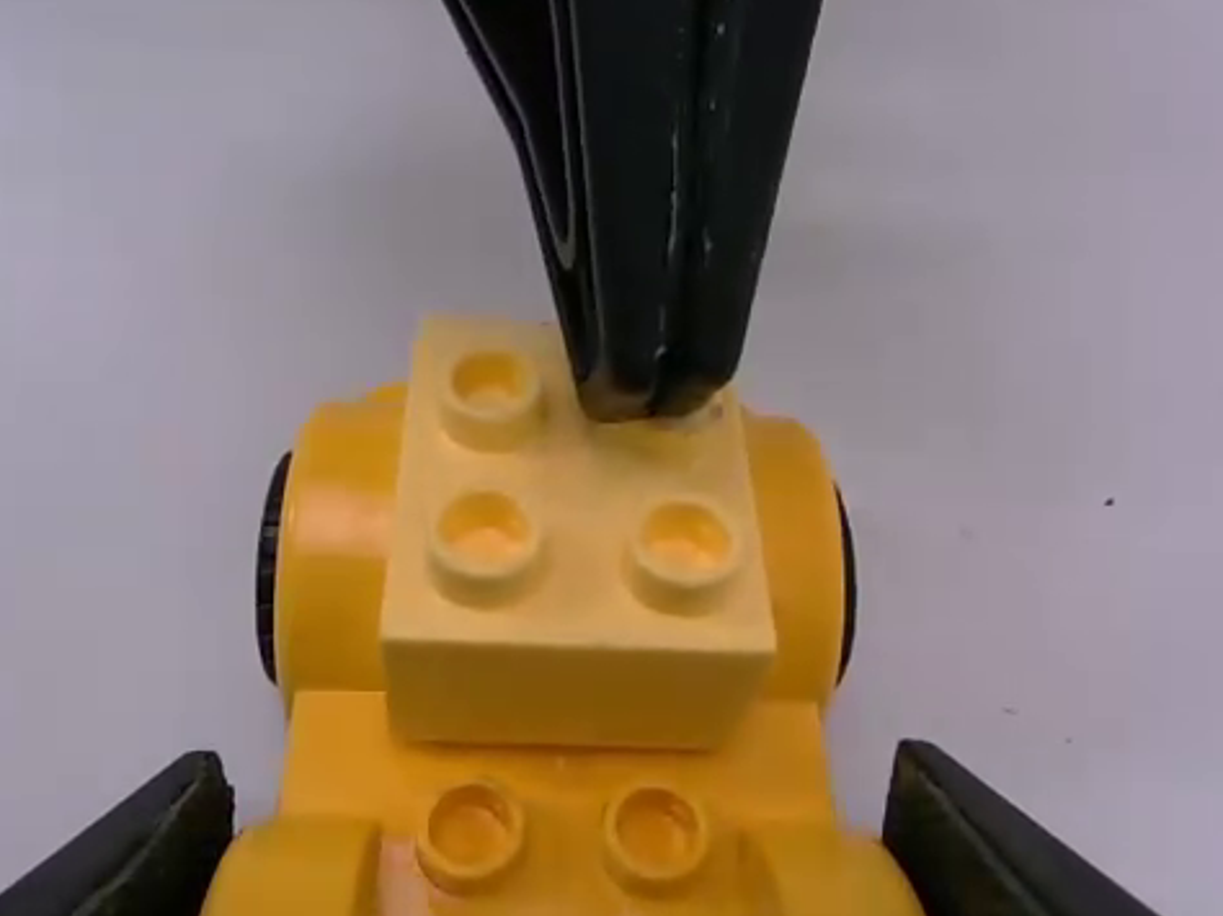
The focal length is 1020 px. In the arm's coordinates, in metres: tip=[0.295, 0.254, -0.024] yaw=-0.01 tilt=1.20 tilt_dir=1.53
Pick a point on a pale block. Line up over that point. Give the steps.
Pale block: pixel (576, 674)
Going straight down, the gripper lands at: (562, 806)
Offset right in the image ≈ 0.000 m
Offset up in the image ≈ 0.005 m
Image right, in the arm's axes = (cos(yaw), sin(yaw)) = (cos(-0.01), sin(-0.01)) = (1.000, -0.010)
Image up, in the arm's axes = (-sin(yaw), cos(yaw)) = (0.010, 1.000)
Move = offset right * image right + offset up * image up = 0.000 * (1.000, -0.010) + 0.005 * (0.010, 1.000) = (0.000, 0.005) m
New position = tip + move = (0.295, 0.254) + (0.000, 0.005) = (0.295, 0.259) m
Distance to move = sqrt(0.000^2 + 0.005^2) = 0.005 m
Lined up already (within 0.02 m)? 0.005 < 0.02, so yes
